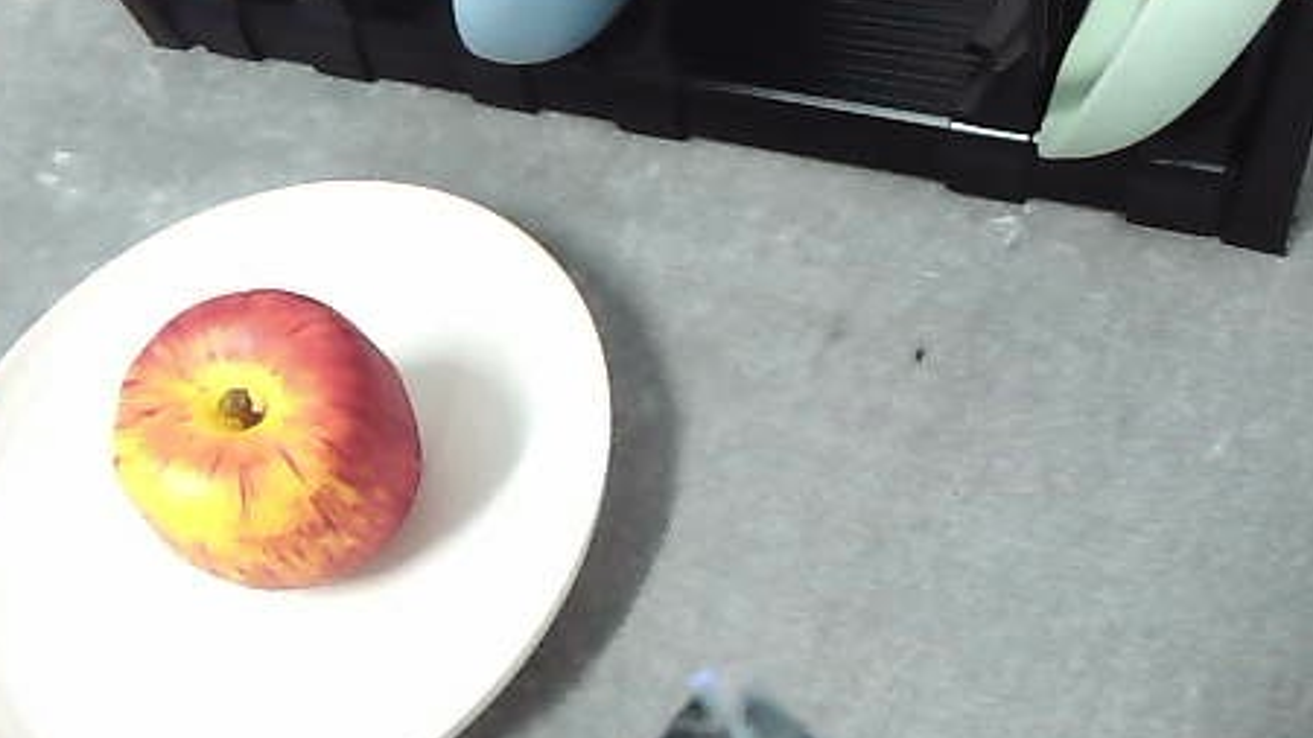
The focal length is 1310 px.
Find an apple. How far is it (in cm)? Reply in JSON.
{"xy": [269, 441], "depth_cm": 30.8}
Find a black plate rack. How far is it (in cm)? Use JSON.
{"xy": [870, 7], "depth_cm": 41.4}
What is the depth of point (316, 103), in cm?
45.7
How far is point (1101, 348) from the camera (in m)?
0.344
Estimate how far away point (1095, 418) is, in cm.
33.5
